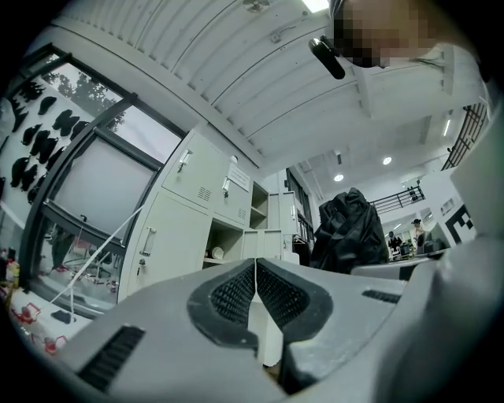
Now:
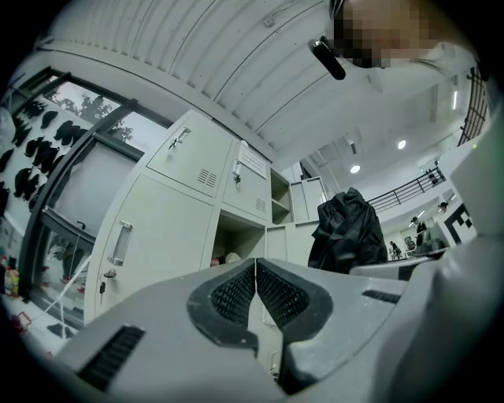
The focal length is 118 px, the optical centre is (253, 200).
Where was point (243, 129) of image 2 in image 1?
[235, 135]
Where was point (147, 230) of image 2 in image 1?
[166, 232]
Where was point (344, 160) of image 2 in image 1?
[329, 168]
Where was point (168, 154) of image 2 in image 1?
[177, 176]
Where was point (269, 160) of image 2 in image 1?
[256, 166]
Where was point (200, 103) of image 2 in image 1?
[198, 106]
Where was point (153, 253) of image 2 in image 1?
[170, 247]
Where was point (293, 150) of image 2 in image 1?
[280, 158]
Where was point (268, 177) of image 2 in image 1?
[250, 190]
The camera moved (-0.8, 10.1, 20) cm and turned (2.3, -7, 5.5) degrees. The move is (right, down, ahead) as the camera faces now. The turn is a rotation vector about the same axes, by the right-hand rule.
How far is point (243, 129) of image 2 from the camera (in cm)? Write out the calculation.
Match in image 1: (235, 135)
Lens distortion: too large to triangulate
Estimated depth: about 155.8 cm
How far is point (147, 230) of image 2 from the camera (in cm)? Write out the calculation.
Match in image 1: (166, 232)
Lens distortion: too large to triangulate
Estimated depth: about 25.0 cm
